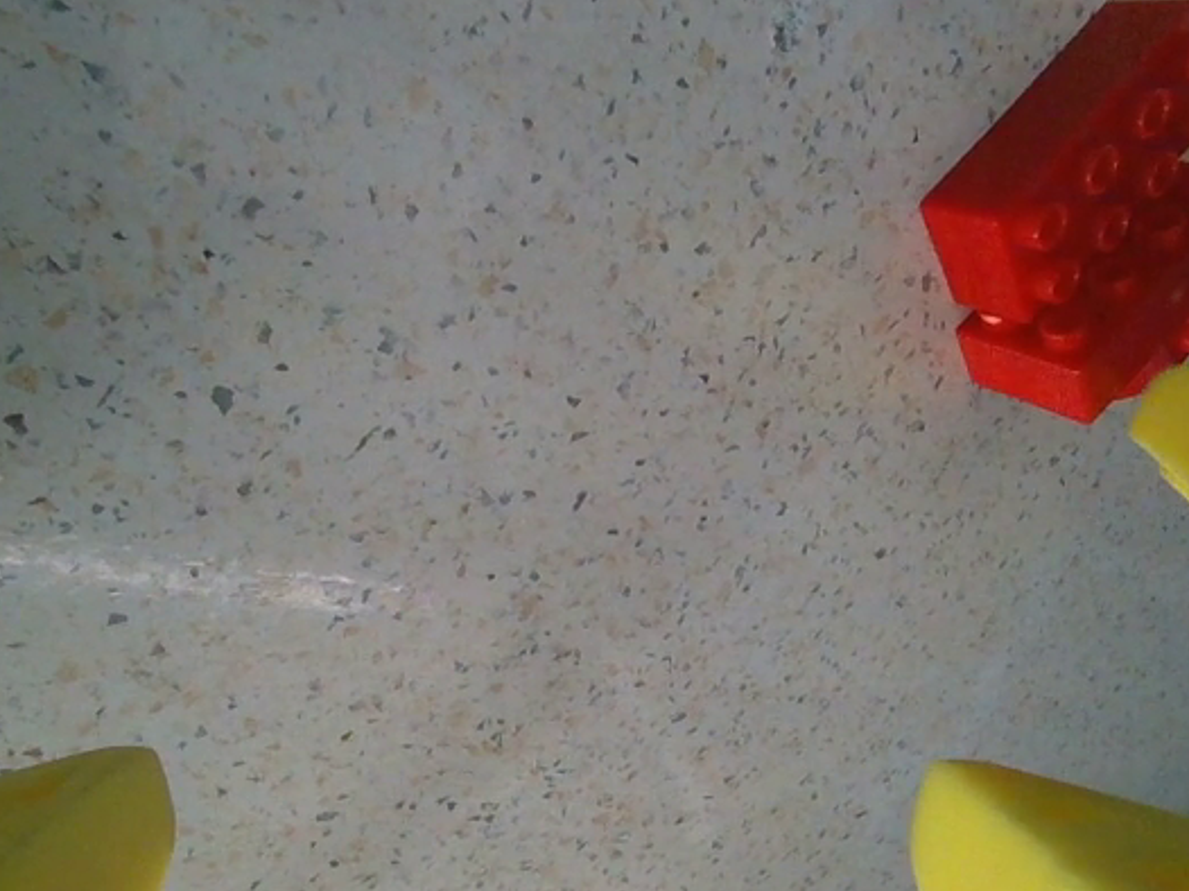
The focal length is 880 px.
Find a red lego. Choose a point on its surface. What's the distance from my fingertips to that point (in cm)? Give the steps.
Where the fingertips would meet: pixel (538, 801), depth ≈ 9.3 cm
Red lego: pixel (1092, 209), depth ≈ 18.2 cm
Forward = object depth - fingertip depth = 18.2 - 9.3 = 8.9 cm
Right of the fingertips ≈ 11.7 cm
Down from the fingertips ≈ -9.0 cm
Total distance = √(forward² + right² + down²) = √(8.9² + 11.7² + (-9.0)²) = 17.2 cm
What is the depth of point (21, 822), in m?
0.072
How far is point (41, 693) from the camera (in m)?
0.139
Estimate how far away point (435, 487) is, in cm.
15.9
